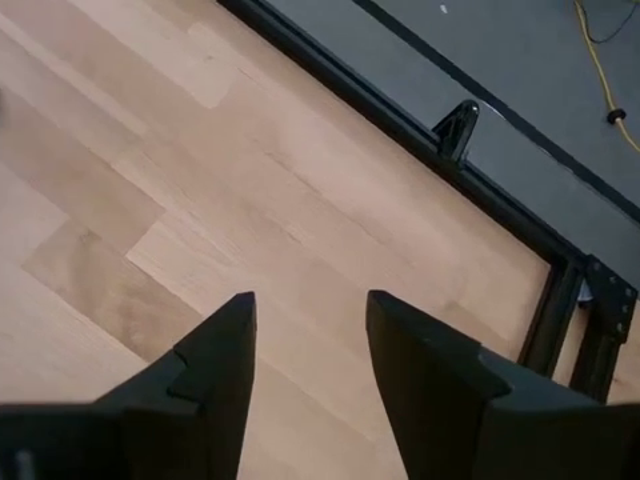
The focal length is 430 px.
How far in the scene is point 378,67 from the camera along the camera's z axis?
5.252 feet

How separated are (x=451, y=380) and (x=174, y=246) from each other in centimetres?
27.2

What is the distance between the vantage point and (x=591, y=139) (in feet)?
6.174

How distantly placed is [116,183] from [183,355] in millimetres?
280

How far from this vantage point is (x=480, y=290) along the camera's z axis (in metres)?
0.398

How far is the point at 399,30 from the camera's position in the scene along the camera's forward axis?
5.600 ft

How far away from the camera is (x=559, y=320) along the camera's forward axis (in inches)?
15.94

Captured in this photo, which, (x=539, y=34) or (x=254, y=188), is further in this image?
(x=539, y=34)

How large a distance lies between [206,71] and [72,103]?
0.113m

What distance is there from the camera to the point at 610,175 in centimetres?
184.6

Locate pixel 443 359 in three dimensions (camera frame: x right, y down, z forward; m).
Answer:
(0.020, 0.020, 0.075)

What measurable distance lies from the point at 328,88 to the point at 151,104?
0.164 meters

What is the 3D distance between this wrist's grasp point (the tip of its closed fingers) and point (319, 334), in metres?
0.227

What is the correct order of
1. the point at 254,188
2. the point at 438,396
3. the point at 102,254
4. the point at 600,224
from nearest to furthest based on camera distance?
the point at 438,396
the point at 102,254
the point at 254,188
the point at 600,224

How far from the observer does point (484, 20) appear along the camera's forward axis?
190.4 cm

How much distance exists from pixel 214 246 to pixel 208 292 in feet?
0.119

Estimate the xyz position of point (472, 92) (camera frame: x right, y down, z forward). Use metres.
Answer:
(0.581, -0.567, 1.728)

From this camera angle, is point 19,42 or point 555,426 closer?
point 555,426

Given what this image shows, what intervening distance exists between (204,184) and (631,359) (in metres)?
0.422

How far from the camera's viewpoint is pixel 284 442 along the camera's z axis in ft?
0.969

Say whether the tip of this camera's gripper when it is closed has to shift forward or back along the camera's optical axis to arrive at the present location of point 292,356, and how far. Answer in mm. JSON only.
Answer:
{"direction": "forward", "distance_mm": 207}

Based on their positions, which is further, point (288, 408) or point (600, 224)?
point (600, 224)

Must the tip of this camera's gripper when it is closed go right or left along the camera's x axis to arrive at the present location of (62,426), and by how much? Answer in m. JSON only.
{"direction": "left", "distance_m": 0.020}

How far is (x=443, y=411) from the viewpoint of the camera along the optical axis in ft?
0.247

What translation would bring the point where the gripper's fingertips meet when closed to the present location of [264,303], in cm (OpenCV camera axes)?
(-4.2, 2.8, 21.3)

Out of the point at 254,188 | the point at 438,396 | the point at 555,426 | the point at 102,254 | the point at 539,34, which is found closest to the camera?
the point at 555,426

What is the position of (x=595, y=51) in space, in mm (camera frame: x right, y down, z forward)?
(1257, -867, 2110)
